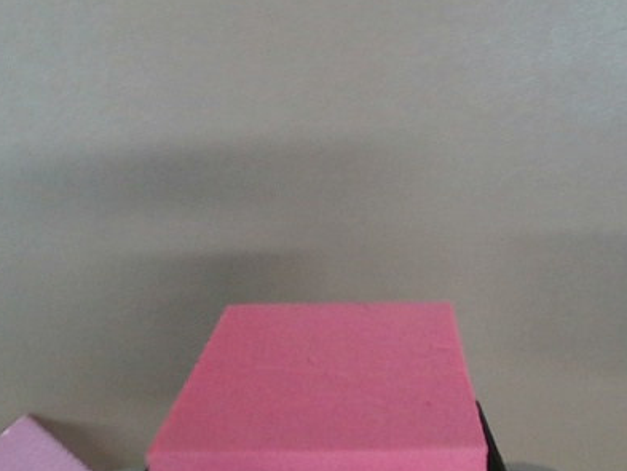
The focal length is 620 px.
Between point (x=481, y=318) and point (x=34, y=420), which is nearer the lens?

Point (x=481, y=318).

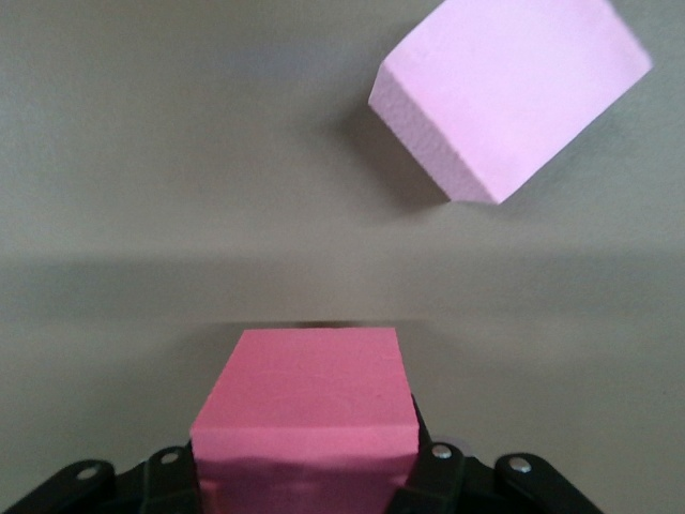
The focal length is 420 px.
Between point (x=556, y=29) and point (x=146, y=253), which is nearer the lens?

Point (x=556, y=29).

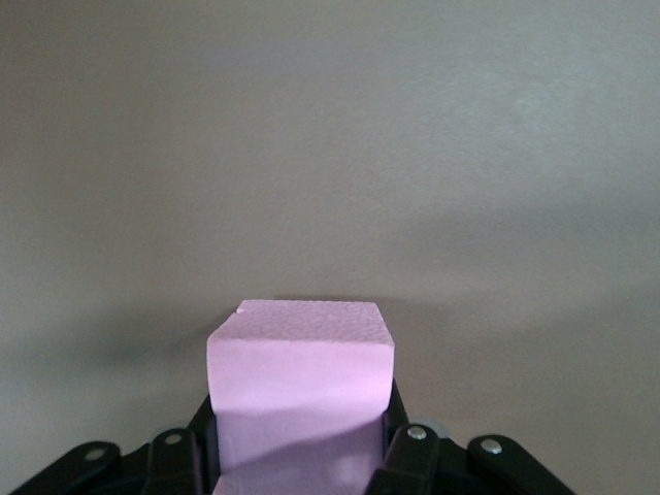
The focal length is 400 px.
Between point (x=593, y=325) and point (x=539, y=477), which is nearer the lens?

Point (x=539, y=477).

